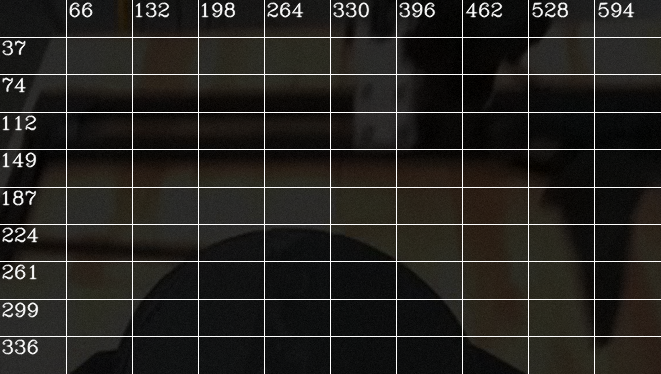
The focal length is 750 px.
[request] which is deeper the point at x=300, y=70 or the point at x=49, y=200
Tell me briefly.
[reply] The point at x=300, y=70 is further.
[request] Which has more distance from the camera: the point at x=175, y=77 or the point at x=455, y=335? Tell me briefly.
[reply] The point at x=175, y=77, by depth.
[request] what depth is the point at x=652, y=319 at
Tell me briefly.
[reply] That's 22.0 inches.
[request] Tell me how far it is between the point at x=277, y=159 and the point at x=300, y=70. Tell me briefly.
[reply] About 4.8 inches, straight-line.
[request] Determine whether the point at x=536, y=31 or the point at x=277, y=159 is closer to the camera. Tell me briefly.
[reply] The point at x=536, y=31, by the look of it.
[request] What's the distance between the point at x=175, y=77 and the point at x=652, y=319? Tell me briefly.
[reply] Best guess: 18.5 inches.
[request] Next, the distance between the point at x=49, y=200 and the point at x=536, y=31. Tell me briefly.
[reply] Close to 16.4 inches.
